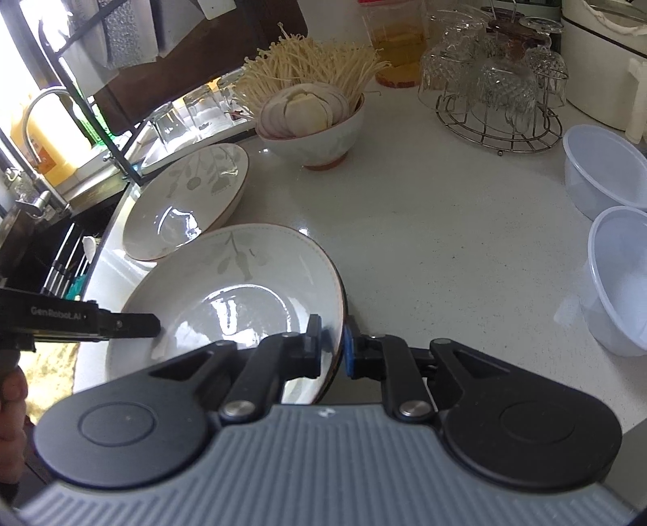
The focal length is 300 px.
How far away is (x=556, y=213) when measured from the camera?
213mm

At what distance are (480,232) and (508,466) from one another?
221mm

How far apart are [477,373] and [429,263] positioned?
157mm

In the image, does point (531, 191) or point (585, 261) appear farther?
point (531, 191)

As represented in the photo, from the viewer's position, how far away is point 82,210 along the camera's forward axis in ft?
1.652

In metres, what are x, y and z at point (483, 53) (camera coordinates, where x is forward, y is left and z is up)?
(0.214, -0.149, 0.187)

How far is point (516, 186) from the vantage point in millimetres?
242

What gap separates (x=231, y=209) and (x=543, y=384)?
281 millimetres

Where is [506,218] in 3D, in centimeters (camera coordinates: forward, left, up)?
(22.6, -15.4, 2.6)

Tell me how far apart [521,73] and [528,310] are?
21.4 cm

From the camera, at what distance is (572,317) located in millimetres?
161

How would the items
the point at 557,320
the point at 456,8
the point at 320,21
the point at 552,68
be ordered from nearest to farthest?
the point at 557,320 → the point at 552,68 → the point at 456,8 → the point at 320,21

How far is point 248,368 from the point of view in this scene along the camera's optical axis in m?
0.072

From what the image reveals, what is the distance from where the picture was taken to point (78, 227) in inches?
20.58

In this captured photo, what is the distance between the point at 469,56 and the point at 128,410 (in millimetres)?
341

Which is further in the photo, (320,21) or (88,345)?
(320,21)

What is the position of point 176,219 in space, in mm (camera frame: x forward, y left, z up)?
(345, 193, 37)

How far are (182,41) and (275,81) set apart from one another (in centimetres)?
20.3

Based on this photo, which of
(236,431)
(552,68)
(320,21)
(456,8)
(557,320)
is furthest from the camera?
(320,21)

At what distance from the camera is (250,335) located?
0.188 metres

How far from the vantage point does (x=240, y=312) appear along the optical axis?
200mm

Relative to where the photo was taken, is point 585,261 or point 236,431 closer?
point 236,431

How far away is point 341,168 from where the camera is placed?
1.039 ft
